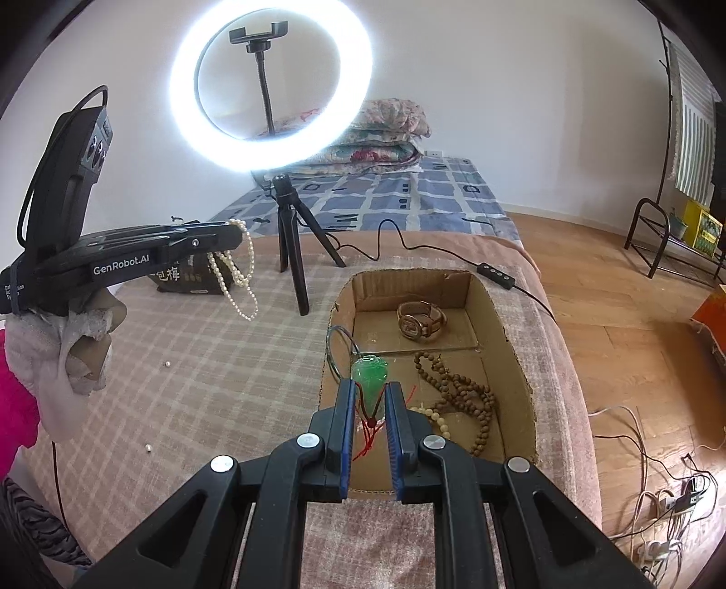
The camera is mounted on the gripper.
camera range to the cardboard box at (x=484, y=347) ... 30 cm
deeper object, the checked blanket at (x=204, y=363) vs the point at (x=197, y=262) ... the point at (x=197, y=262)
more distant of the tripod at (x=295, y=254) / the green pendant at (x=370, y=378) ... the tripod
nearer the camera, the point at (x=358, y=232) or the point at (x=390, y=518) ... the point at (x=390, y=518)
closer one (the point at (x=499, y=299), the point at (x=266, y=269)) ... the point at (x=499, y=299)
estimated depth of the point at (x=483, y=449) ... 22 cm
